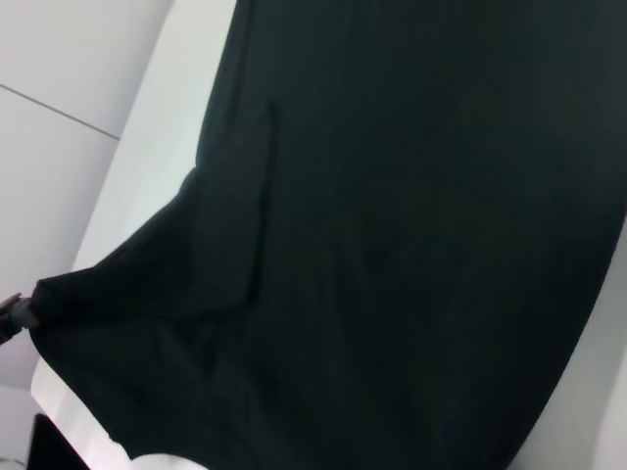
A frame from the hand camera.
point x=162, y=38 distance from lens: 0.887 meters.
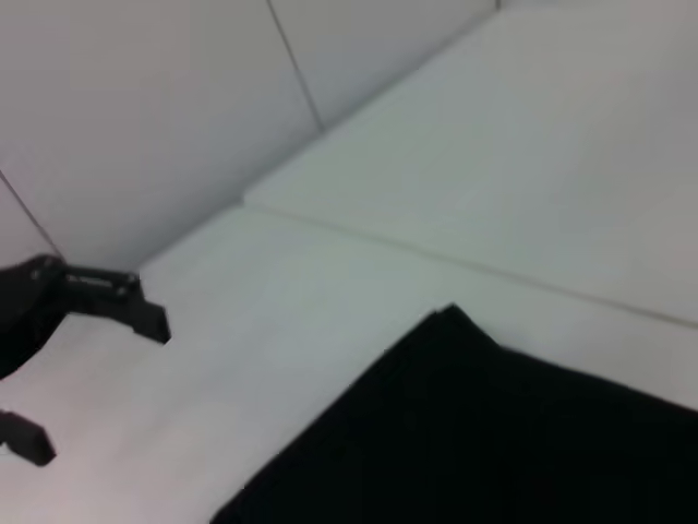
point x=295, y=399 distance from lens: 0.505 meters.
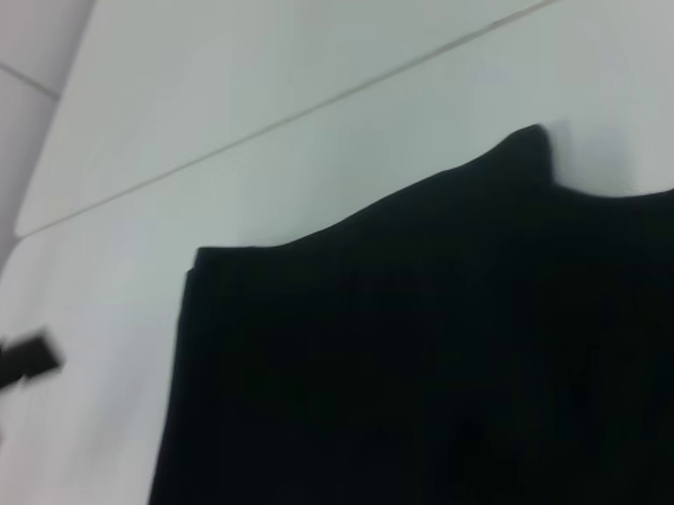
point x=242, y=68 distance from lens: 0.594 meters.
